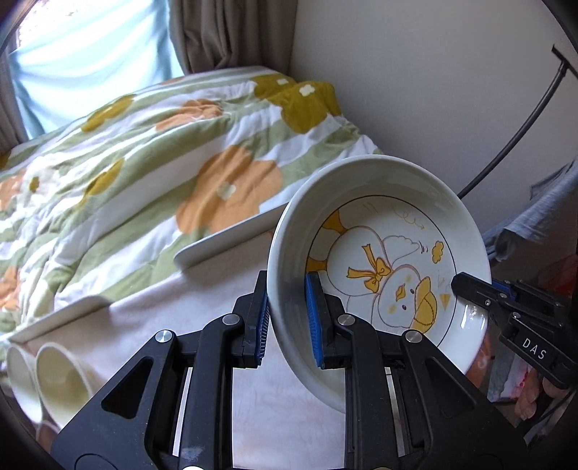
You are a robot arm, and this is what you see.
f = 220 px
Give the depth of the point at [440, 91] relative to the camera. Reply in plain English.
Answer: The point at [440, 91] lies at roughly 48.4 centimetres from the camera.
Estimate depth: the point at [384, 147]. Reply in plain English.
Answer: Measured from the camera, the point at [384, 147] is 79.6 centimetres away.
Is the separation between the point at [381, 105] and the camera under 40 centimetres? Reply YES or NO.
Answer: NO
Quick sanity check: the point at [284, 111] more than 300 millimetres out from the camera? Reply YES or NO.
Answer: YES
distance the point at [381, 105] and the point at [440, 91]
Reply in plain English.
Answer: The point at [381, 105] and the point at [440, 91] sit about 26.1 centimetres from each other.
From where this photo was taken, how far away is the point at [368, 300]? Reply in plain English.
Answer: The point at [368, 300] has a depth from the camera of 13.3 centimetres.
